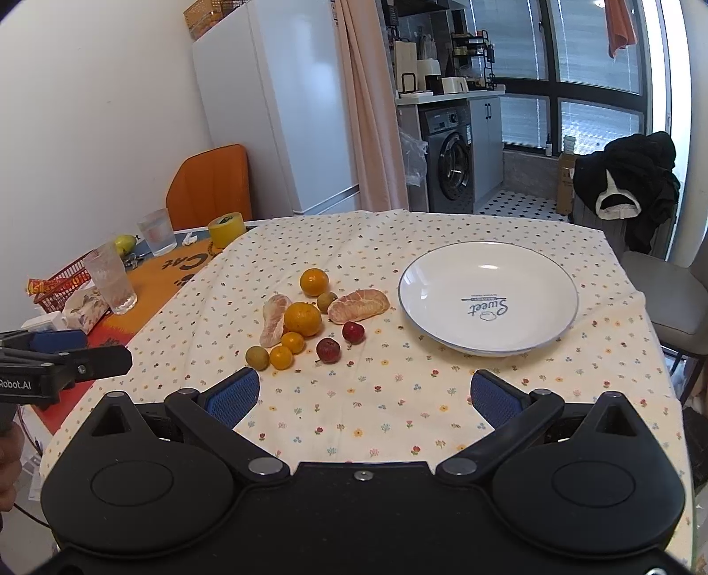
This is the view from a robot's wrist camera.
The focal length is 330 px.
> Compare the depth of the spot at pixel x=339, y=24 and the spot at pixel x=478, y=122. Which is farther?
the spot at pixel x=478, y=122
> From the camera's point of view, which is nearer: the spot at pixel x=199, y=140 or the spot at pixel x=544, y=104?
the spot at pixel x=199, y=140
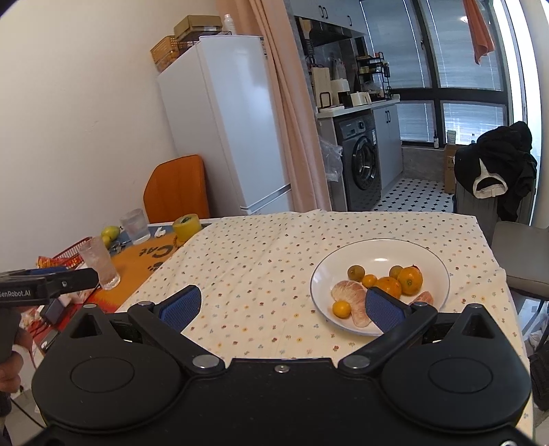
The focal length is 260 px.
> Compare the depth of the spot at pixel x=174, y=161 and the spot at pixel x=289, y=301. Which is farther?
the spot at pixel x=174, y=161
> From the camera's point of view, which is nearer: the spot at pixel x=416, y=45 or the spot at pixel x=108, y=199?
the spot at pixel x=108, y=199
